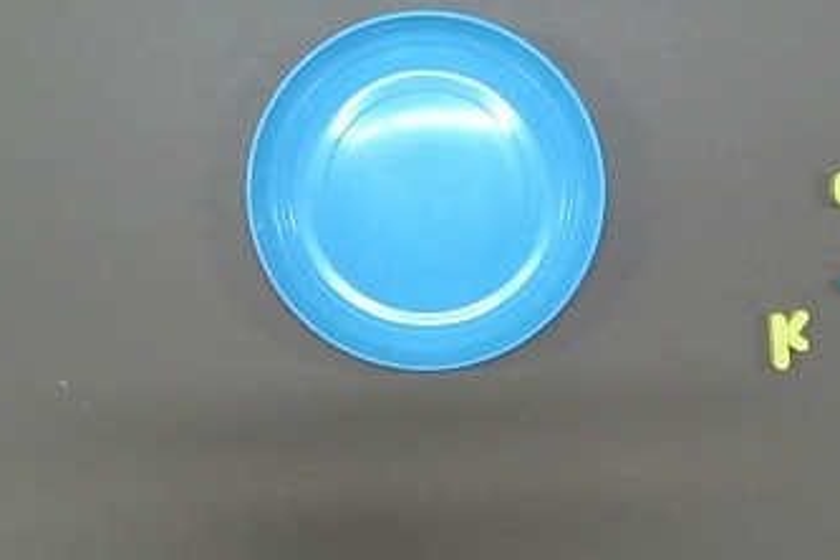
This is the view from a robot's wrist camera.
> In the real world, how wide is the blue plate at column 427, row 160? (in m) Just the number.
0.197
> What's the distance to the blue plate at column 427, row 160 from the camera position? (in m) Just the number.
0.555
